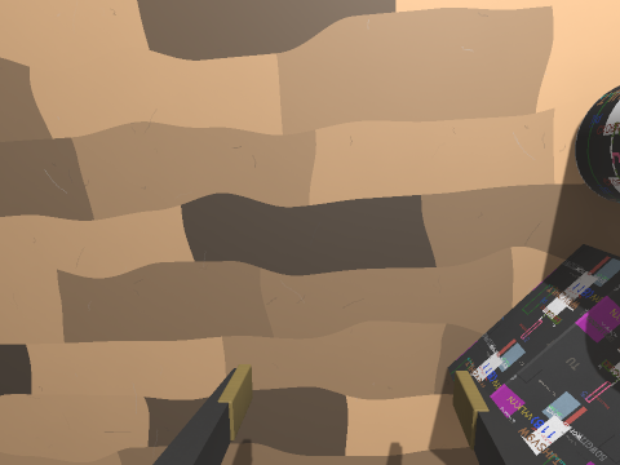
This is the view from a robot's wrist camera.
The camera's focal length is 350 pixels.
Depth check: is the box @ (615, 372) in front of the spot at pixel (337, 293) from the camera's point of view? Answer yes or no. yes
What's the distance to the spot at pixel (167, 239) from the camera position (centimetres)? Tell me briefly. In this image, the depth of the spot at pixel (167, 239) is roughly 23.7 centimetres.
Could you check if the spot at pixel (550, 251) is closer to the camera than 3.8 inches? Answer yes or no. no
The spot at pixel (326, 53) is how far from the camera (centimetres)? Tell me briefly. The z-distance from the camera to the spot at pixel (326, 53) is 20.0 centimetres.
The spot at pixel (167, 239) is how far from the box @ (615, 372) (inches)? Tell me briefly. The spot at pixel (167, 239) lies at a distance from the box @ (615, 372) of about 10.2 inches.
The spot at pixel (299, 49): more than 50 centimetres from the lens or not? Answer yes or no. no
